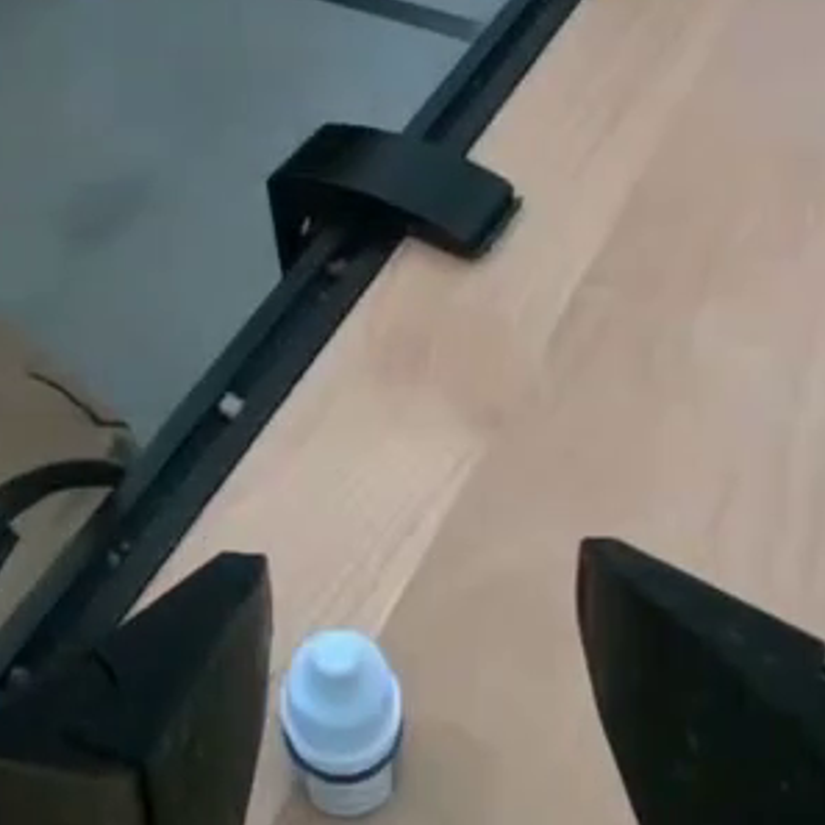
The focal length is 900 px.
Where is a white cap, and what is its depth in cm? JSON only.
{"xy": [340, 690], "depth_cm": 11.8}
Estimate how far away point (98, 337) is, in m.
1.269
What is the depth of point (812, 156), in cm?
24.0
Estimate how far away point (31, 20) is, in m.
1.770
